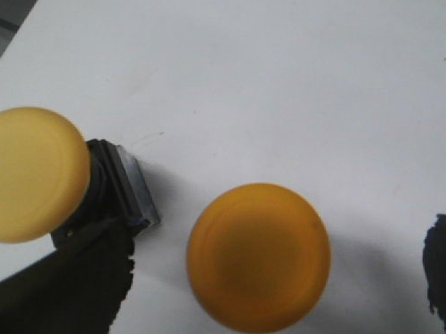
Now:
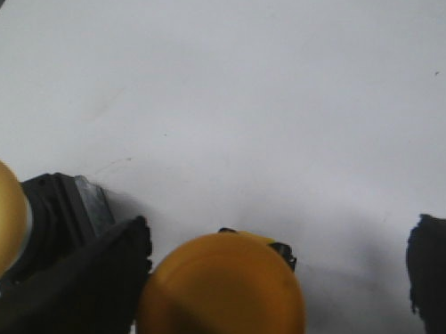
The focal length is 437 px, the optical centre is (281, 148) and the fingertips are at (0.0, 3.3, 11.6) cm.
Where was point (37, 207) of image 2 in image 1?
[93, 166]
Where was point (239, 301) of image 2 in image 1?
[274, 239]
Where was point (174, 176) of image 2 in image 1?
[201, 150]
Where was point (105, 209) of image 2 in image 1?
[140, 178]
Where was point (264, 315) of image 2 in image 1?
[296, 251]
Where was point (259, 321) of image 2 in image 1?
[291, 256]
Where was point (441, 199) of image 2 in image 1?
out of view
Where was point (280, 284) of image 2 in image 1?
[310, 225]
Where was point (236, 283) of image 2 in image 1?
[271, 224]
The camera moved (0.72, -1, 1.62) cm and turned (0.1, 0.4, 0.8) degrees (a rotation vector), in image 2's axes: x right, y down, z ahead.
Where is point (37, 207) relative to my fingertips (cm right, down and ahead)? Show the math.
Match in image 1: (93, 166)
Lens distortion: small
With the camera's turn undone = (93, 166) rotated by (-0.1, -0.4, -0.8) degrees = (90, 169)
Parallax in x = 90 − 37 = 53 px
Pixels from centre = 90 − 281 = -191 px
Depth = (focal length × move right − pixels from centre × move ahead) ÷ parallax = (437 × 0.72 − (-191) × 1.62) ÷ 53 = (314.64 − (-309.42)) ÷ 53 = 624.06 ÷ 53 = 11.8 cm
Right of the camera = (x − centre x) × depth ÷ focal length = (37 − 281) × 11.8 ÷ 437 = -6.6 cm
Down from the camera = (y − centre y) × depth ÷ focal length = (207 − 148) × 11.8 ÷ 437 = 1.6 cm
From the fingertips = (right, down, depth) − fingertips = (-6.6, 1.6, 11.8) − (0.0, 3.3, 11.6) = (-6.6, -1.7, 0.2) cm
If I closed now, would that point be between the fingertips? no
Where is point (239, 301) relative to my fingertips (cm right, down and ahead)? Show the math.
Match in image 1: (274, 239)
Lens distortion: small
With the camera's turn undone = (274, 239) rotated by (-0.1, -0.4, -0.8) degrees = (272, 240)
Parallax in y = 240 − 301 = -61 px
Pixels from centre = 240 − 148 = 92 px
Depth = (focal length × move down − pixels from centre × move ahead) ÷ parallax = (437 × (-1) − 92 × 1.62) ÷ (-61) = (-437 − 149.04) ÷ (-61) = -586.04 ÷ (-61) = 9.6 cm
Right of the camera = (x − centre x) × depth ÷ focal length = (239 − 281) × 9.6 ÷ 437 = -0.9 cm
Down from the camera = (y − centre y) × depth ÷ focal length = (301 − 148) × 9.6 ÷ 437 = 3.4 cm
From the fingertips = (right, down, depth) − fingertips = (-0.9, 3.4, 9.6) − (0.0, 3.3, 11.6) = (-0.9, 0.1, -2.0) cm
If I closed now, would that point be between the fingertips? yes
